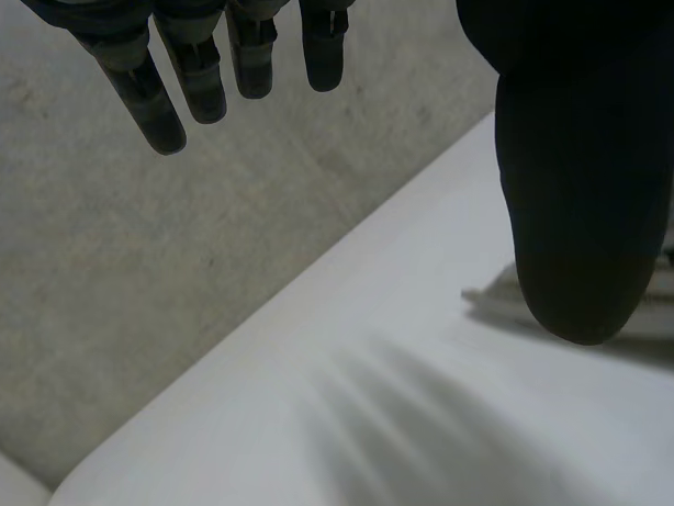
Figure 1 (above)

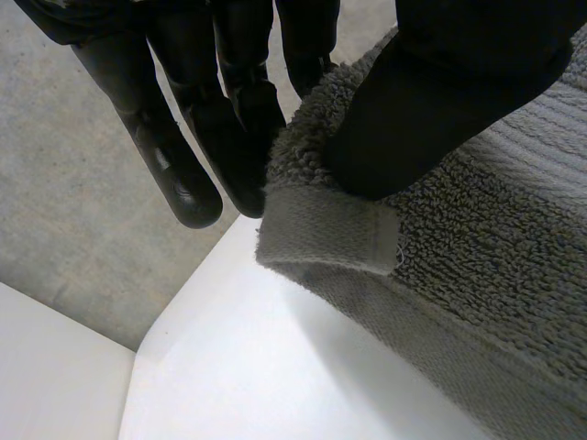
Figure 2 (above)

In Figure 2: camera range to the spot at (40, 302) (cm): 51
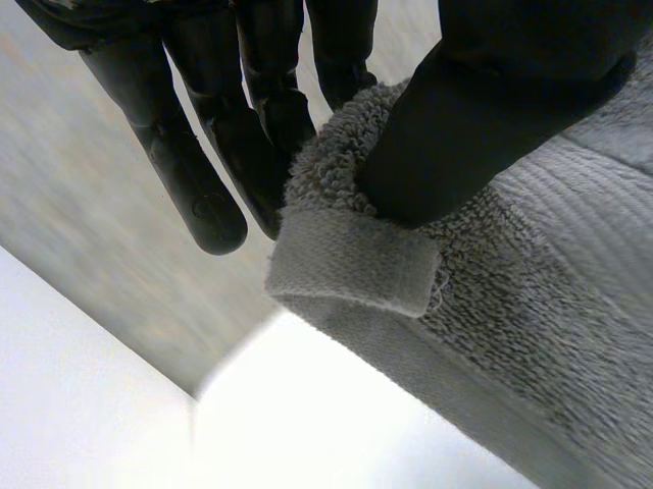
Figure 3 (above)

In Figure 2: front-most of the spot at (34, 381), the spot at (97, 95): spot at (34, 381)
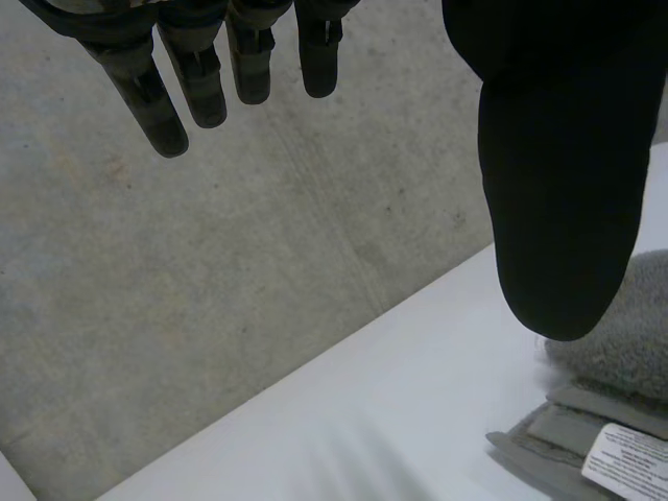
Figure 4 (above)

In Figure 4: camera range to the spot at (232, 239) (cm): 64
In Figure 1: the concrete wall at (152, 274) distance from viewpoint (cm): 60
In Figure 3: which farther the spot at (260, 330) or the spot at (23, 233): spot at (260, 330)
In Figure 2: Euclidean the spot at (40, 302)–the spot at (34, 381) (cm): 16
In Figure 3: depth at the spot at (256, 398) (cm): 61
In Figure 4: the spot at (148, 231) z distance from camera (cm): 61
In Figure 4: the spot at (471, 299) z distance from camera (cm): 59
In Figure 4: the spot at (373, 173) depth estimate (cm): 70
